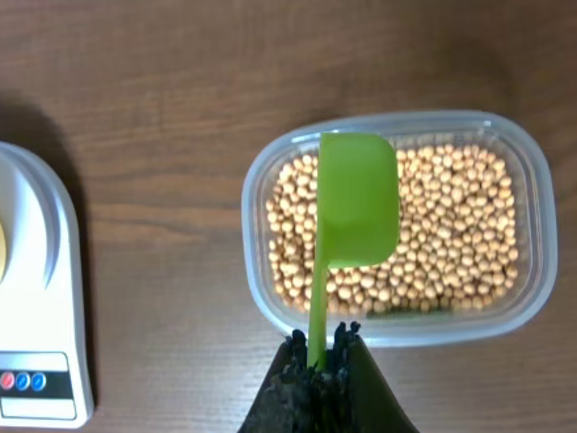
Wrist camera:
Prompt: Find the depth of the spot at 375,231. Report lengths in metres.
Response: 0.114 metres.

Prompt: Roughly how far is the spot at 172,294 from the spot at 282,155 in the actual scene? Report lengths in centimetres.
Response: 15.3 centimetres.

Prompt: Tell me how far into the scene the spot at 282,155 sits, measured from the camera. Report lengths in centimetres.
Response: 23.8 centimetres.

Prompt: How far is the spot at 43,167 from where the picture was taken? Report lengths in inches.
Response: 13.0 inches.

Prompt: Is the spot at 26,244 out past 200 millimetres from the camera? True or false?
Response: True.

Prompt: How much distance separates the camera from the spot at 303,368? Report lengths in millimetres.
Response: 84 millimetres.

